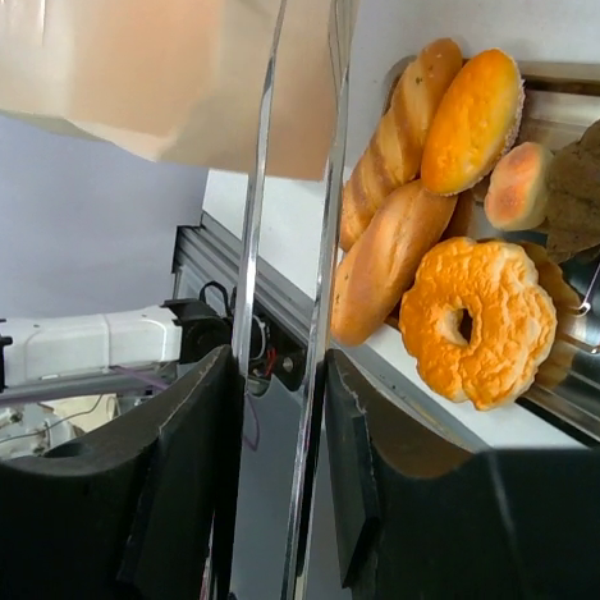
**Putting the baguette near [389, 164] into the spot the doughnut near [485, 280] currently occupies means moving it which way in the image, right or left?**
Right

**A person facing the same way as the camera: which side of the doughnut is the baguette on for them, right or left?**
Left

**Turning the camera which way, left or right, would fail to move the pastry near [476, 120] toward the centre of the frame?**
Left

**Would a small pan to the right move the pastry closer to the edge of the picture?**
No

